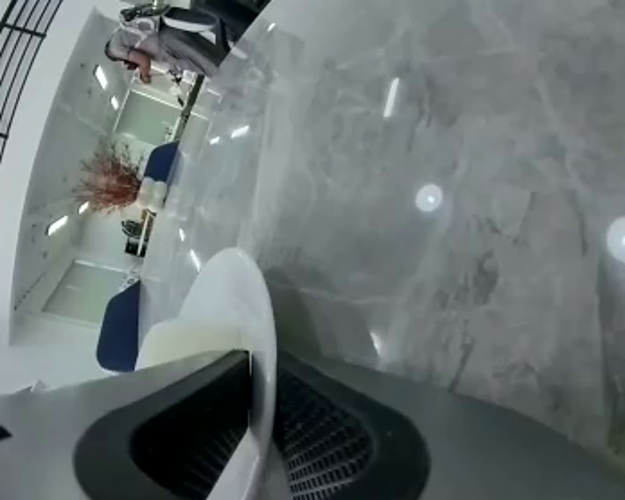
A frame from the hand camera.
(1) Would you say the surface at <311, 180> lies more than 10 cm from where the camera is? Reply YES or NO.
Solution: YES
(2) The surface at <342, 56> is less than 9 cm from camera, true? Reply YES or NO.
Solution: NO
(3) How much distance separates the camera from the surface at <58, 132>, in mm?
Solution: roughly 2621 mm
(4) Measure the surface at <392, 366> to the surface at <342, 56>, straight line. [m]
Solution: roughly 0.162 m
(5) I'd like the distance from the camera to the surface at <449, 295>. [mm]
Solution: roughly 78 mm
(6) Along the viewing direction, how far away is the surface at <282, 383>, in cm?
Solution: roughly 9.4 cm
